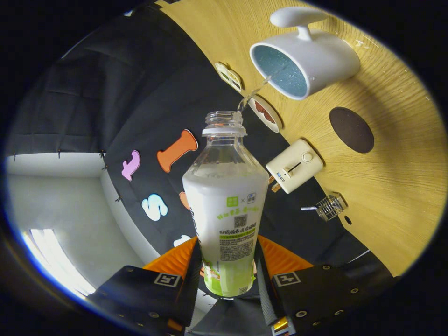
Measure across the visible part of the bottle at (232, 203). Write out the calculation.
Real span ≈ 4.9 cm
Edge pixels: (186, 197), (263, 208)
Apparent span = √((263 - 186)² + (208 - 197)²) = 78 px
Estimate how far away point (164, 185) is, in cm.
86.7
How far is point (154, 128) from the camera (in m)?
0.85
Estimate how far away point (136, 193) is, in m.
1.00
